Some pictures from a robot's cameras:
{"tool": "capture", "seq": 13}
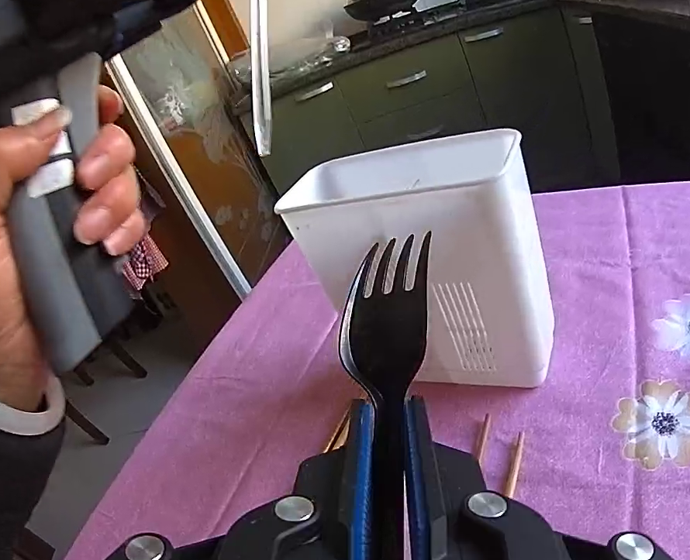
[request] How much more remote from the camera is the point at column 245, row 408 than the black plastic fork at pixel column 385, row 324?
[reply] around 27.0 centimetres
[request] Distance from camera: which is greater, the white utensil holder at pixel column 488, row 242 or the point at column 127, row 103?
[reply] the point at column 127, row 103
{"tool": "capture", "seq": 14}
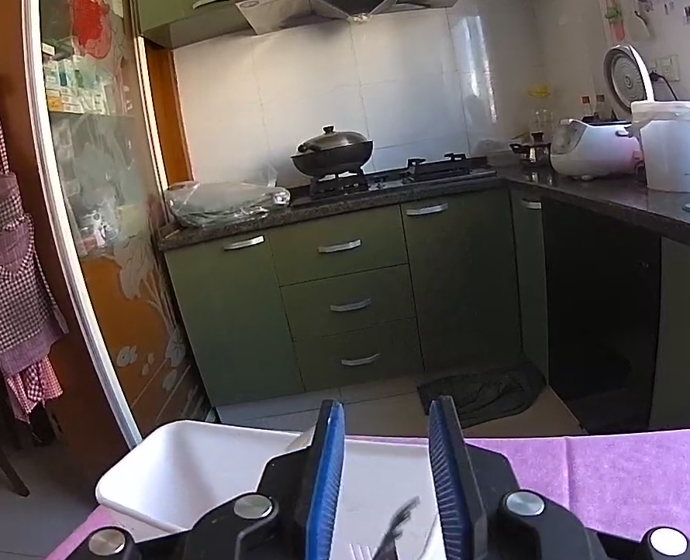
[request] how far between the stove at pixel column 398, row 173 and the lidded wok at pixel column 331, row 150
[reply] around 28.1 centimetres
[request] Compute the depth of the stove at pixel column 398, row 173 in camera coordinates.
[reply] around 182.3 centimetres
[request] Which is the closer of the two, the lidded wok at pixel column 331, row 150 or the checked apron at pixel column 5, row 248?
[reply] the checked apron
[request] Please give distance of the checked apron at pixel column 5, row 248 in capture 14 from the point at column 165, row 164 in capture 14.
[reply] around 95.2 centimetres
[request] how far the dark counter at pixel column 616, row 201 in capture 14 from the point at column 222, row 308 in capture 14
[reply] around 137.0 centimetres
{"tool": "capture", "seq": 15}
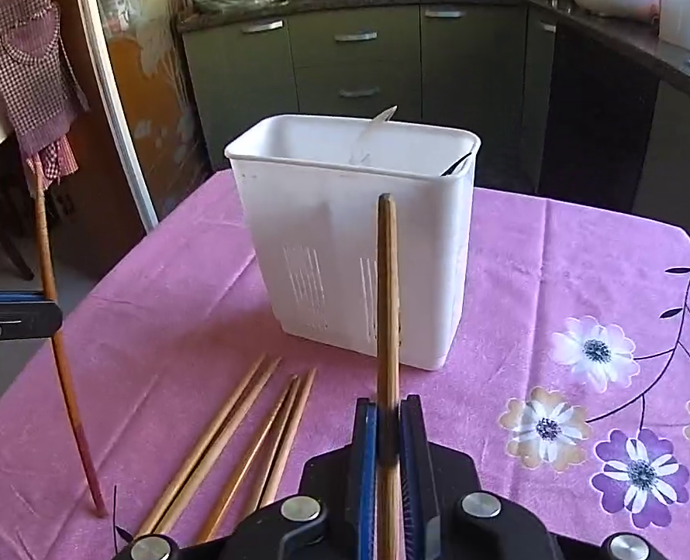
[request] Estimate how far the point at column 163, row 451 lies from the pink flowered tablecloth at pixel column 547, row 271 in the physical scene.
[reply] around 34.8 centimetres
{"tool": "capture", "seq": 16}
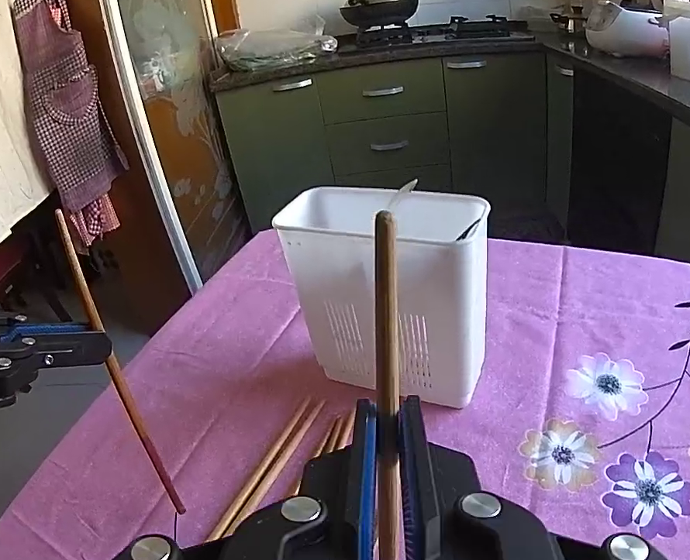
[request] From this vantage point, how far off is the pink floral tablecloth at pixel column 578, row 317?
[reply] around 42.3 centimetres
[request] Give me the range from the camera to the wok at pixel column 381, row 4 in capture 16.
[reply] around 164.2 centimetres
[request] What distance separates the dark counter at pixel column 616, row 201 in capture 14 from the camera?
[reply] around 91.0 centimetres
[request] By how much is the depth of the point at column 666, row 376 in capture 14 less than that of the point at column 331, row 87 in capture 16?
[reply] 89.9 centimetres
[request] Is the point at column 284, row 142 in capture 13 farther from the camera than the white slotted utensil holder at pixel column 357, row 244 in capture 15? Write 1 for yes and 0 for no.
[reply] 1
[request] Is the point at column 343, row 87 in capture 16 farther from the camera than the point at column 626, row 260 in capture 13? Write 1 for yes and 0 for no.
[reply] 1
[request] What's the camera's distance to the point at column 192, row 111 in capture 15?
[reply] around 176.8 centimetres
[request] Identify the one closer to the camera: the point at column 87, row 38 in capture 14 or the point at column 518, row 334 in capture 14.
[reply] the point at column 87, row 38 in capture 14
